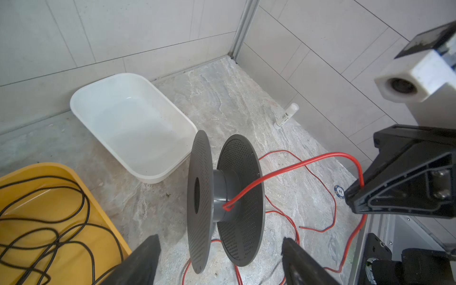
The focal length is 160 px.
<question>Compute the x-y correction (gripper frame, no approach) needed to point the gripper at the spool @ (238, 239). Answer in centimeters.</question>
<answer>right 2.9 cm / down 12.7 cm</answer>
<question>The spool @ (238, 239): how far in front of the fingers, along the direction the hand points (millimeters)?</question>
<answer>about 94 mm</answer>
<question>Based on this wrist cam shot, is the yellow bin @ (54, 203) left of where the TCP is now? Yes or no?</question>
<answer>yes</answer>
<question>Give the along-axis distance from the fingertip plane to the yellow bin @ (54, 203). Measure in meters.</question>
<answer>about 0.152 m</answer>
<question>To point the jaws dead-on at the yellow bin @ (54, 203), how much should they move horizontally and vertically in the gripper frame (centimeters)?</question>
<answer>left 28.5 cm / down 11.0 cm</answer>
